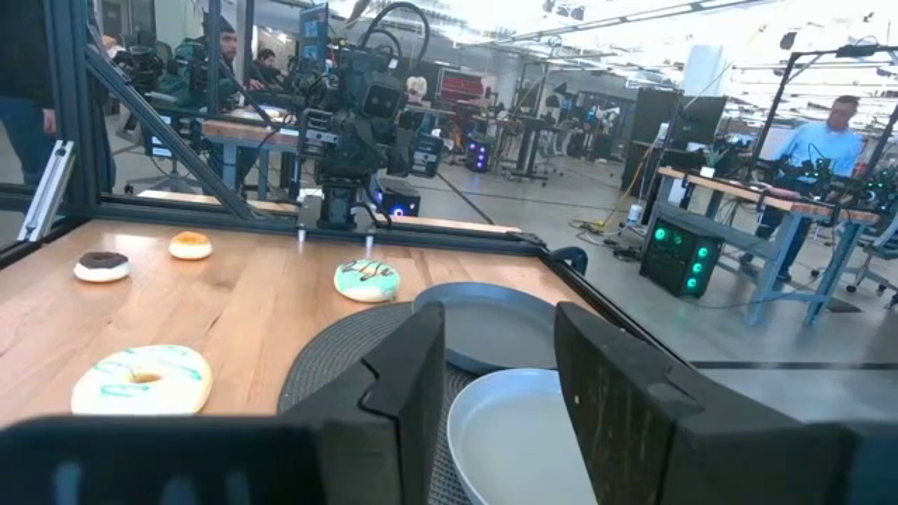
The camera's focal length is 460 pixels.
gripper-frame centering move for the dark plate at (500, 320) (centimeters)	right: 5 and down: 22
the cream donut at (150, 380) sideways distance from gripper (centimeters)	left: 22
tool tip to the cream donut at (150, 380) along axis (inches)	7
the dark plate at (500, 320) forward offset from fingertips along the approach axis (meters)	0.39
